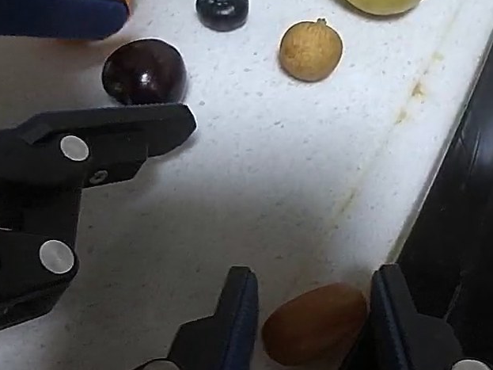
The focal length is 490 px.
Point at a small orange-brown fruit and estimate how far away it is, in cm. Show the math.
Location: (314, 325)
Edge pixels: (300, 294), (329, 352)
Size in the image = √((329 - 300)² + (352 - 294)²) = 65 px
True size ≈ 1.7 cm
Distance from the camera = focal length · true size / size in the image = 490 · 1.7 / 65 = 12.8 cm
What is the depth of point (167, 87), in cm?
15.2
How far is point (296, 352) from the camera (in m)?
0.114
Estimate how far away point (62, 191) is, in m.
0.093
